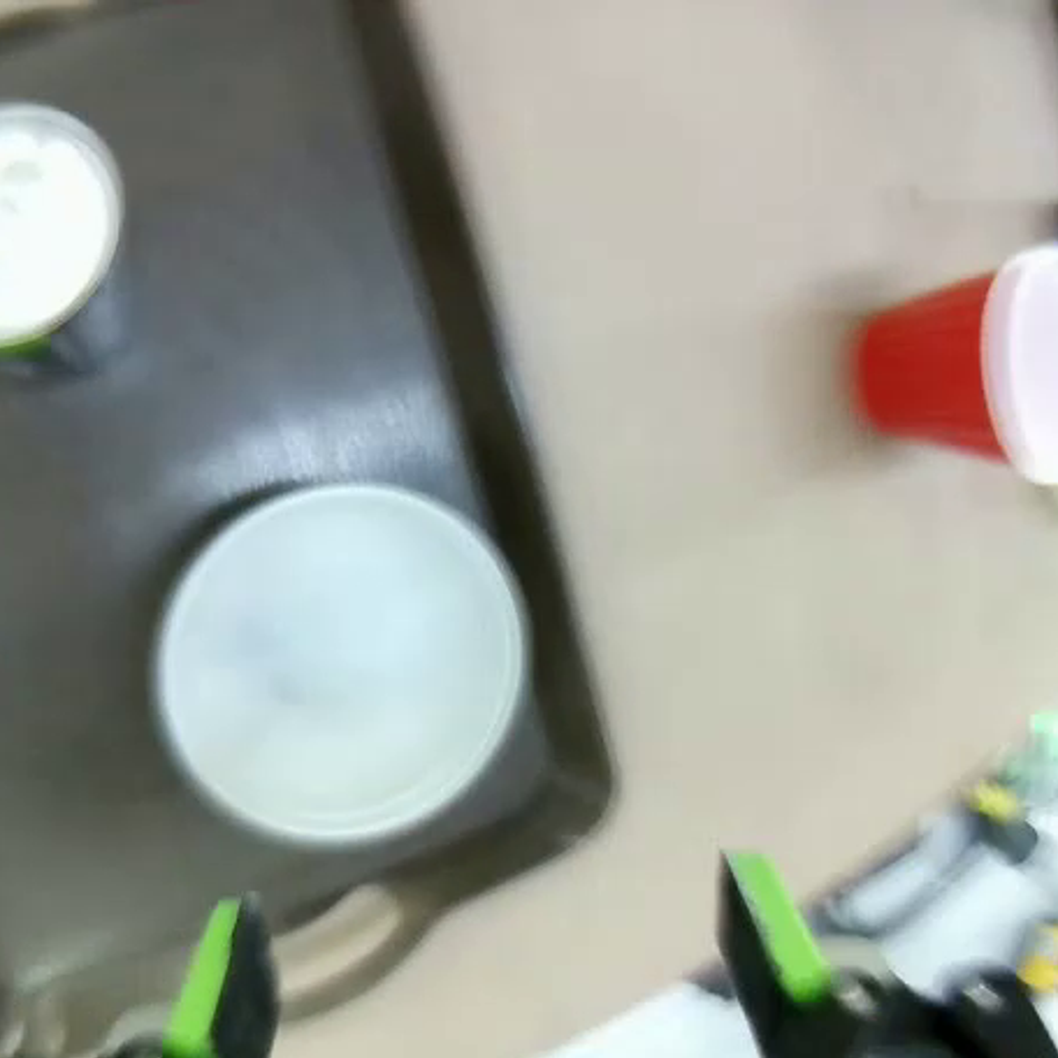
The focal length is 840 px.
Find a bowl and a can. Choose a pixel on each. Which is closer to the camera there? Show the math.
Bowl: pixel (339, 662), depth ≈ 29.8 cm
Can: pixel (3, 233), depth ≈ 13.0 cm
Depths: 13.0 < 29.8
Closer: can
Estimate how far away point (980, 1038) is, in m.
0.072
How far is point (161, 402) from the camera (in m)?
0.269
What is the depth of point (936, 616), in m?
0.461
